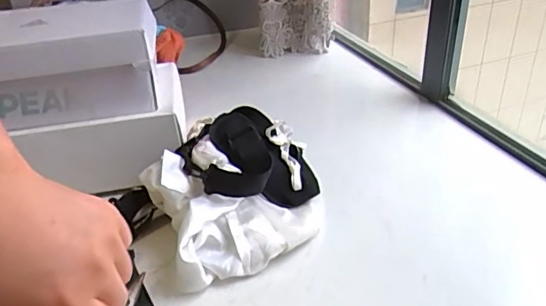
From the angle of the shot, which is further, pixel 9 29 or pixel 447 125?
pixel 447 125

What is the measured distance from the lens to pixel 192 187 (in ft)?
2.284

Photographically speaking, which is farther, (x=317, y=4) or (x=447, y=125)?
(x=317, y=4)

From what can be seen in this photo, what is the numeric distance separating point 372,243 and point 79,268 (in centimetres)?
52.3

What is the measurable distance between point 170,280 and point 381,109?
63.0cm

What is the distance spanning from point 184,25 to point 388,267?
3.585 ft

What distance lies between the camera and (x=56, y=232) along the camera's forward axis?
0.252m

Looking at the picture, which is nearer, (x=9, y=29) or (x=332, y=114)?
(x=9, y=29)

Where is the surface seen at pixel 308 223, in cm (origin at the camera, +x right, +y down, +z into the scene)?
(5.1, 10.4, 70.7)

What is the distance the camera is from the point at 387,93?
1149 millimetres

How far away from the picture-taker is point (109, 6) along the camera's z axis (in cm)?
93.8

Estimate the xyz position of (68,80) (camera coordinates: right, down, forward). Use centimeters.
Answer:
(-31.2, -11.2, 76.1)

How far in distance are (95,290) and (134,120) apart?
56.9 cm

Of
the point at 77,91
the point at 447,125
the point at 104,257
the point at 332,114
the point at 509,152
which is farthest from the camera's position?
the point at 332,114

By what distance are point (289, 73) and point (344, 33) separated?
0.298 m

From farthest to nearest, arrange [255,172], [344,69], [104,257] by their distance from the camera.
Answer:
[344,69] → [255,172] → [104,257]

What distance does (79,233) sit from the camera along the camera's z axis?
259 millimetres

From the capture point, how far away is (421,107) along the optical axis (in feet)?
3.550

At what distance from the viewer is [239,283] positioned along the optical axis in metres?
0.645

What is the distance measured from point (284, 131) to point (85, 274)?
58.0cm

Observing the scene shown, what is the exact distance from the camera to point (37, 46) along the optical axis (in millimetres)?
738

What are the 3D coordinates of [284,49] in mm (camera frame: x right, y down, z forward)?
(35, -295, 1397)

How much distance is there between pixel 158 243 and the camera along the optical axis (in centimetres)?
71.3
